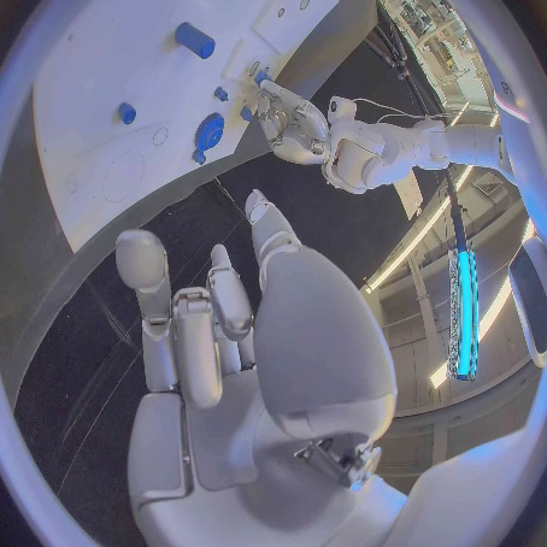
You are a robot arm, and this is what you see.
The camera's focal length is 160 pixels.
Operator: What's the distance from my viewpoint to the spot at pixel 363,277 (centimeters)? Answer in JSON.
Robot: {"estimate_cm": 110.5}
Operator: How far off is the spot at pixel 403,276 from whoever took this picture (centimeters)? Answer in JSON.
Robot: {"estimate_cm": 231.9}
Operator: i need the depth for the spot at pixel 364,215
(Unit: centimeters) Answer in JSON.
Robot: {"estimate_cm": 98.2}
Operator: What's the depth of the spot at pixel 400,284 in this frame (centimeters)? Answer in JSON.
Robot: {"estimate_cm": 230.7}
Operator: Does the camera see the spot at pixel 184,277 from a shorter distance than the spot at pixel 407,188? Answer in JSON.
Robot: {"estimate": true}
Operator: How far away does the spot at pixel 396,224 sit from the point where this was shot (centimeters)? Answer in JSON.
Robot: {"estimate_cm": 98.0}
